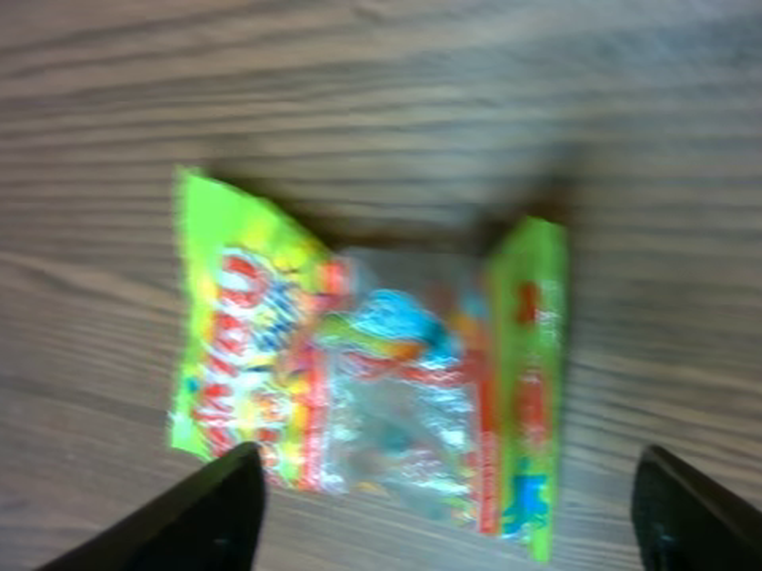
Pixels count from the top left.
How far is the packet at (372, 365) from where the fingertips are?
A. 9 centimeters B. 2 centimeters C. 4 centimeters D. 18 centimeters

A

